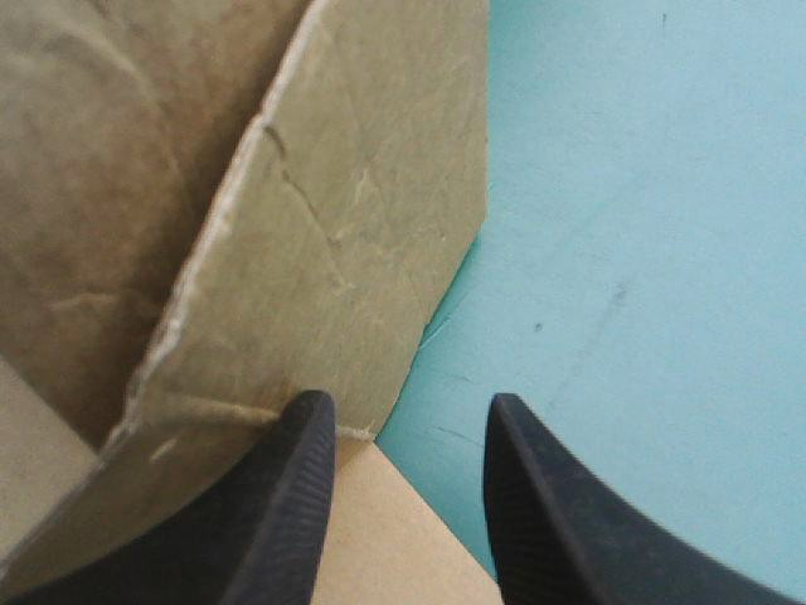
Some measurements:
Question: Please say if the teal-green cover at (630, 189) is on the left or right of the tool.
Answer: Right.

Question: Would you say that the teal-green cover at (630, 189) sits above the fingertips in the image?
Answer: Yes.

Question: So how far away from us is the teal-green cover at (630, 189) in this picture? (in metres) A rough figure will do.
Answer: Around 0.27 meters.

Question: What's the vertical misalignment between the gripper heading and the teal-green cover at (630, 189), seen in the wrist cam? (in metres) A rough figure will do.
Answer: 0.01 meters up.

